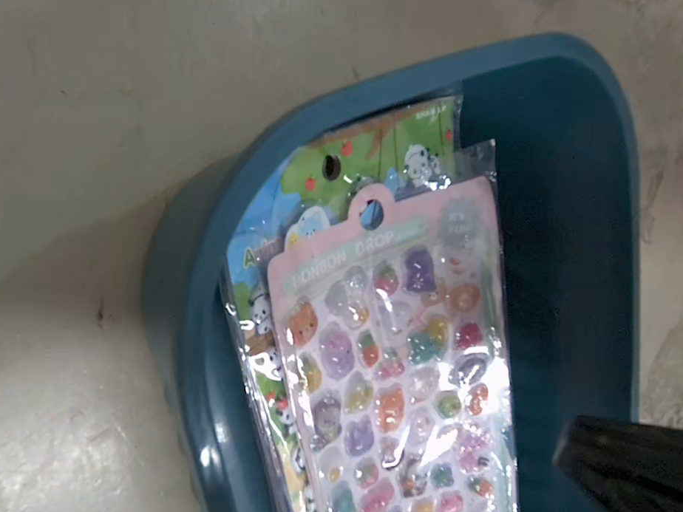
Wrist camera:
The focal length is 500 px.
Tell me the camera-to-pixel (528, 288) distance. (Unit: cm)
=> Roughly 22.0 cm.
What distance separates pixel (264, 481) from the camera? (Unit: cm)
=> Approximately 16.5 cm.
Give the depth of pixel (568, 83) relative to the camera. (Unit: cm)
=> About 17.4 cm.
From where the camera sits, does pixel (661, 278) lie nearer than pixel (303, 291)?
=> No.
